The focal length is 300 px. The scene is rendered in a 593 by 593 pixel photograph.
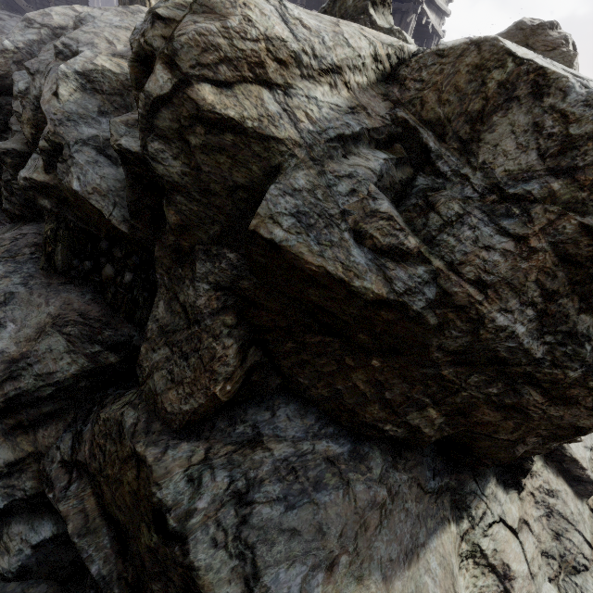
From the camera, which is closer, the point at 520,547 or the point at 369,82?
the point at 369,82

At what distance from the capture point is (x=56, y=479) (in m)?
3.08

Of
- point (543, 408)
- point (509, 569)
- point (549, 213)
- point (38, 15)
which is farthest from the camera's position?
point (38, 15)

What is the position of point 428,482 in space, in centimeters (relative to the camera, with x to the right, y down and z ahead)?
(149, 209, 334)

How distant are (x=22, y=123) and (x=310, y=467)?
639 centimetres

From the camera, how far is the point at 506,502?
393cm

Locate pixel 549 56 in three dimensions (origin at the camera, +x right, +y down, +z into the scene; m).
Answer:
(2.69, -2.54, 3.15)

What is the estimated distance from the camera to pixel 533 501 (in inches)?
170

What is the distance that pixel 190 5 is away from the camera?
2184mm

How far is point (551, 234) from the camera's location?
2139mm

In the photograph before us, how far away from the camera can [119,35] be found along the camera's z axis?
4125 mm

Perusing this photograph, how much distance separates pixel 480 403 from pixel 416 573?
1.60 metres

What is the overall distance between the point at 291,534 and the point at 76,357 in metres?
2.92

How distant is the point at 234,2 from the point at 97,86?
252 cm

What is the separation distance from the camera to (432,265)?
86.9 inches

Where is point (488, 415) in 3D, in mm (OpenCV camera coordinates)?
(1845, 1143, 2846)

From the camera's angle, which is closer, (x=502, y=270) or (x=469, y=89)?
(x=502, y=270)

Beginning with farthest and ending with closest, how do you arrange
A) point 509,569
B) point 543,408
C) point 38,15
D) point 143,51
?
point 38,15 → point 509,569 → point 543,408 → point 143,51

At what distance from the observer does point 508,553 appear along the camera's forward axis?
3.58m

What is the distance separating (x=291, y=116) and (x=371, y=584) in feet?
11.9

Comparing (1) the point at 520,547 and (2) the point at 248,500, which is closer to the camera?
(2) the point at 248,500

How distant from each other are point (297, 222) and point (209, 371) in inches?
58.6

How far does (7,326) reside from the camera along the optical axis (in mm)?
3465
